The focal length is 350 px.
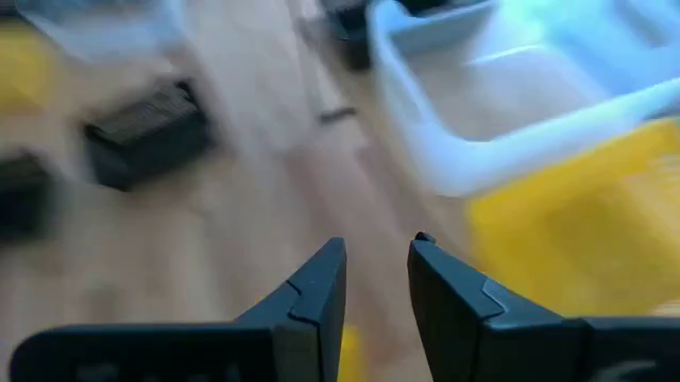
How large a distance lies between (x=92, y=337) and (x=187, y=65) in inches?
23.67

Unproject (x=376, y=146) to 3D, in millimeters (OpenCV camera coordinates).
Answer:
(42, -61, 464)

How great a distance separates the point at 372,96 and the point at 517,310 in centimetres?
27.0

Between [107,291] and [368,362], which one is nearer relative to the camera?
[368,362]

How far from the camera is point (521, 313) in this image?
6.1cm

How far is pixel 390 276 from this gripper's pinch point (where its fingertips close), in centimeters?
29.0

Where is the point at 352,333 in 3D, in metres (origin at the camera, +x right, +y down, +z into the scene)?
(0.007, 0.148, 0.360)

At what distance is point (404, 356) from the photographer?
0.349 metres

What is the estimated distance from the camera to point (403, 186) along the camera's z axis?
437 millimetres

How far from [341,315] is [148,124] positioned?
0.497m

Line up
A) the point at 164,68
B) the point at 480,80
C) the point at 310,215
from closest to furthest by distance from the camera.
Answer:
the point at 480,80 < the point at 310,215 < the point at 164,68

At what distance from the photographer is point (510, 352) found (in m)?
0.052

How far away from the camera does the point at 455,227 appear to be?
1.345 feet

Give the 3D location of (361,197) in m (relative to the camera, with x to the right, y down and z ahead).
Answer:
(0.021, 0.007, 0.431)

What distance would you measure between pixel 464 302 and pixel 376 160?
0.394 metres

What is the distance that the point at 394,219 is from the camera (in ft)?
1.368

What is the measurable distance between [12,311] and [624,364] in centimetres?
54.0

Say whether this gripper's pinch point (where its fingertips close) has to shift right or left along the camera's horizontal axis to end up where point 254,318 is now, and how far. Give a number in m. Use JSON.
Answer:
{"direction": "left", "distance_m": 0.026}

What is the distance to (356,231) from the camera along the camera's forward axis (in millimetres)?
411

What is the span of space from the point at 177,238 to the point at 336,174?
0.208m

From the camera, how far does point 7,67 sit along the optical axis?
1.741ft

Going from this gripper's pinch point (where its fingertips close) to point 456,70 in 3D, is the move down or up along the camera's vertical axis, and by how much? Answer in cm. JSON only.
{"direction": "up", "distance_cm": 13.3}

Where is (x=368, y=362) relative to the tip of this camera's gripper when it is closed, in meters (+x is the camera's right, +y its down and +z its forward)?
(0.013, 0.154, 0.238)

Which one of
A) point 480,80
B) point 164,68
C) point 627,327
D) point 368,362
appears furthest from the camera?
point 164,68

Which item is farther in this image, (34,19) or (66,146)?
(34,19)

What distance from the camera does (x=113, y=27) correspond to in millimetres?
590
